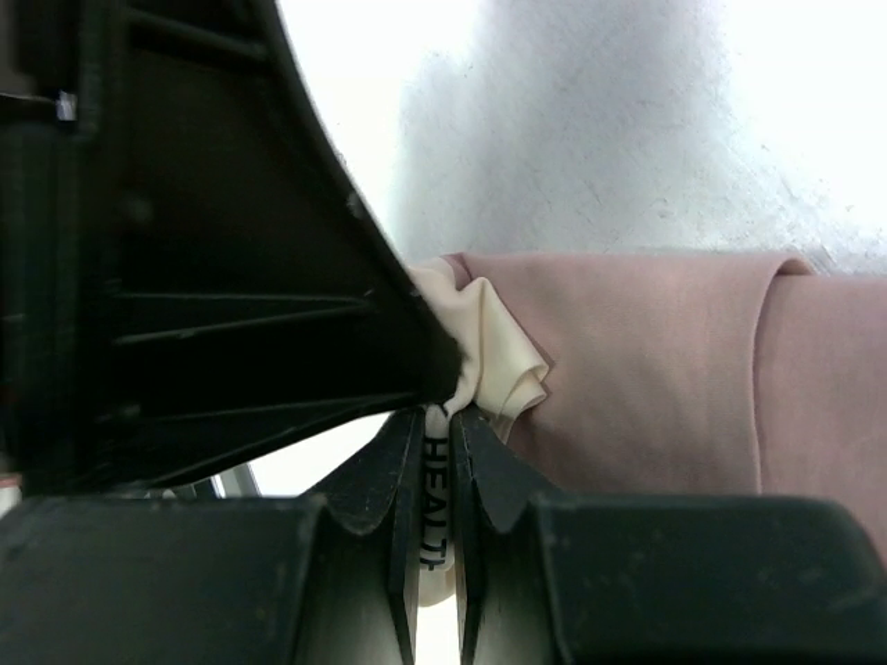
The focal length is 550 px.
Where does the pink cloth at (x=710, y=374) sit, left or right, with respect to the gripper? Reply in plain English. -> Right for the pink cloth at (x=710, y=374).
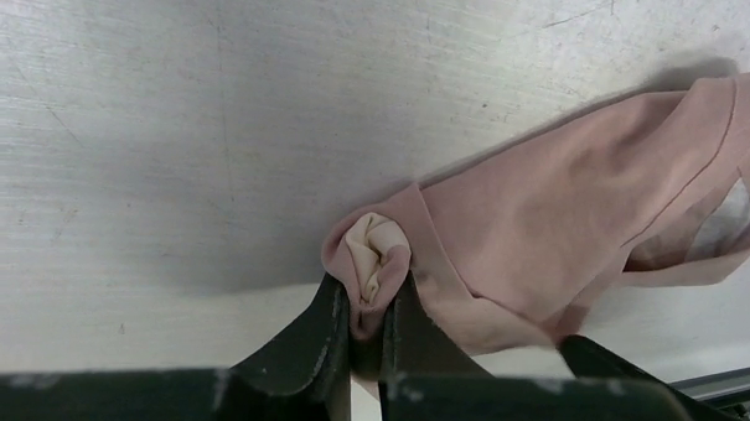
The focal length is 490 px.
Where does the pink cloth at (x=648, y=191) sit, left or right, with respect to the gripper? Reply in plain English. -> Right for the pink cloth at (x=648, y=191).
